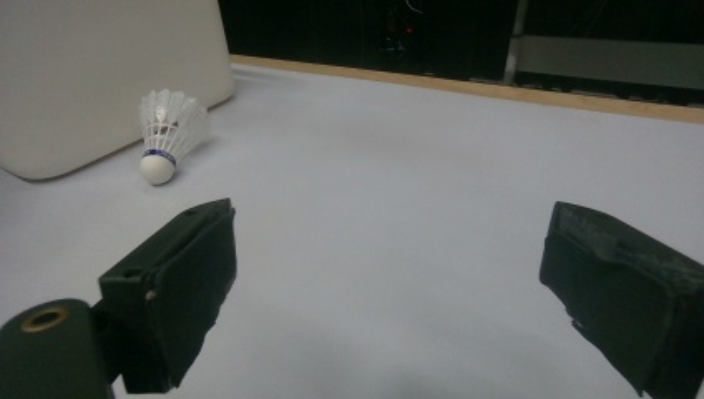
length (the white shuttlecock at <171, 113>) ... 7 cm
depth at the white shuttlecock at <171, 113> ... 31 cm
